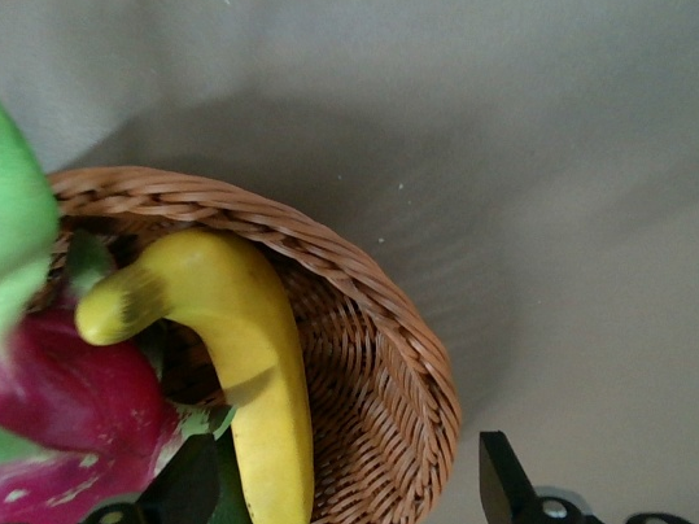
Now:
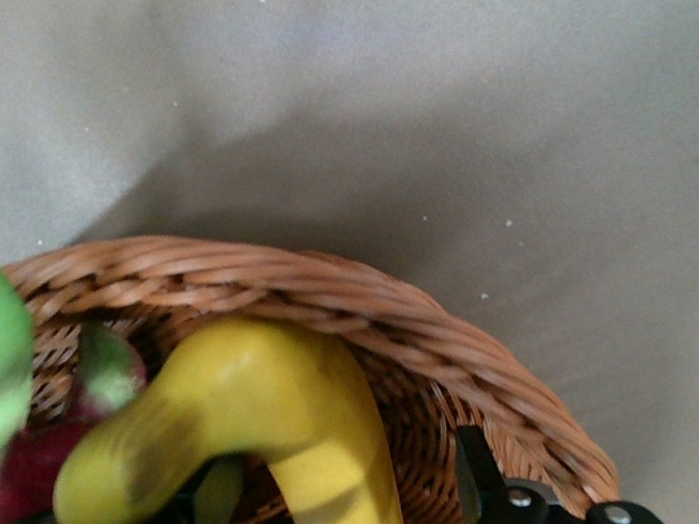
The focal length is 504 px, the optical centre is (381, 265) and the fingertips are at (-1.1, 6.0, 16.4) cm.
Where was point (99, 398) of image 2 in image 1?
[80, 291]
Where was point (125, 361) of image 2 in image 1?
[103, 263]
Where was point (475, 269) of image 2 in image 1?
[375, 219]
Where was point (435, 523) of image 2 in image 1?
[336, 419]
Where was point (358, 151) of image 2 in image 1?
[293, 122]
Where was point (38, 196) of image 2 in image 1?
[32, 132]
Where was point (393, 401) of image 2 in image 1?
[308, 316]
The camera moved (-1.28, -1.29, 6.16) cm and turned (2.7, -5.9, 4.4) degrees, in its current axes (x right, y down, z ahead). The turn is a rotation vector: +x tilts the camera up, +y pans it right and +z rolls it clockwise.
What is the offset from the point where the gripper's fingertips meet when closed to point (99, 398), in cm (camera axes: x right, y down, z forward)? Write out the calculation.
In image 1: (80, 291)
Lens distortion: small
With the camera's turn undone = (80, 291) rotated by (-2.7, 5.9, -4.4) degrees = (149, 333)
Disparity in y = 333 - 398 = -65 px
Pixels from centre = 333 - 265 = 68 px
Depth = (focal length × move down - pixels from centre × move ahead) / disparity = (504 × (-1.29) - 68 × 6.16) / (-65) = (-650.16 - 418.88) / (-65) = -1069.04 / (-65) = 16.4 cm
Right of the camera ≈ -9.3 cm
Down from the camera ≈ 4.4 cm
Offset = (right, down, depth) - fingertips = (-9.3, 4.4, 16.4) - (-1.1, 6.0, 16.4) = (-8.2, -1.6, 0.0) cm
Between the fingers? no
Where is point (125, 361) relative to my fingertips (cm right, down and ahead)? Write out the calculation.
In image 1: (103, 263)
Lens distortion: small
With the camera's turn undone = (103, 263) rotated by (-2.7, 5.9, -4.4) degrees = (168, 305)
Disparity in y = 305 - 361 = -56 px
Pixels from centre = 305 - 265 = 40 px
Depth = (focal length × move down - pixels from centre × move ahead) / disparity = (504 × (-1.29) - 40 × 6.16) / (-56) = (-650.16 - 246.4) / (-56) = -896.56 / (-56) = 16.0 cm
Right of the camera = (x - centre x) × depth / focal length = (125 - 381) × 16.0 / 504 = -8.1 cm
Down from the camera = (y - centre y) × depth / focal length = (361 - 265) × 16.0 / 504 = 3.0 cm
Offset = (right, down, depth) - fingertips = (-8.1, 3.0, 16.0) - (-1.1, 6.0, 16.4) = (-7.0, -3.0, -0.4) cm
Between the fingers? no
